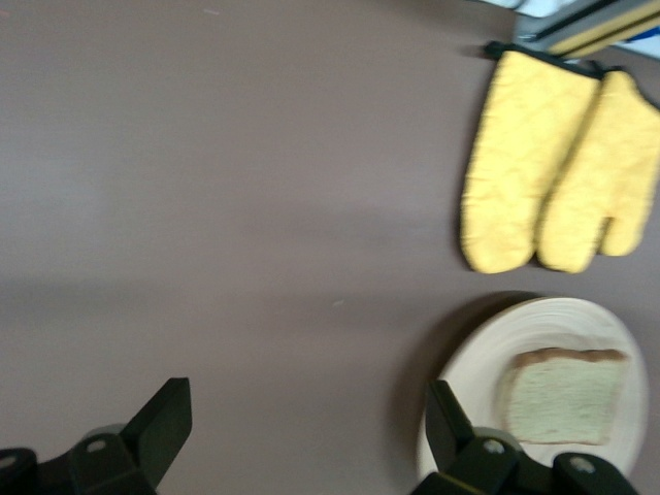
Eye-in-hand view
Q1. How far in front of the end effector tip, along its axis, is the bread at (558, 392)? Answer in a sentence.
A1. Along the tool axis, the bread at (558, 392) sits beyond the tool tip by 27.0 cm.

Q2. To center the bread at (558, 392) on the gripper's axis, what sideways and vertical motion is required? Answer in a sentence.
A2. To center the bread at (558, 392) on the tool axis, the gripper moves 26.2 cm to the right and 11.9 cm down.

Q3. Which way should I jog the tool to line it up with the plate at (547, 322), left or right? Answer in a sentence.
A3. The side of the gripper that the plate at (547, 322) is on is the right.

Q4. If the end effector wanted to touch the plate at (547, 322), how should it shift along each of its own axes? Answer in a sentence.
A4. The fingertips will meet the plate at (547, 322) after a gripper-frame move of 24.4 cm to the right, 3.8 cm down and 26.9 cm forward.

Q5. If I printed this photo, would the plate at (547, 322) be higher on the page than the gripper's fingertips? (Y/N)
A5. Y.

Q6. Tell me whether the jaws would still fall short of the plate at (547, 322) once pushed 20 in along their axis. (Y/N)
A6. N

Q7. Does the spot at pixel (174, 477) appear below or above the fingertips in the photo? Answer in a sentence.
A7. In the photo, the spot at pixel (174, 477) is below the fingertips.

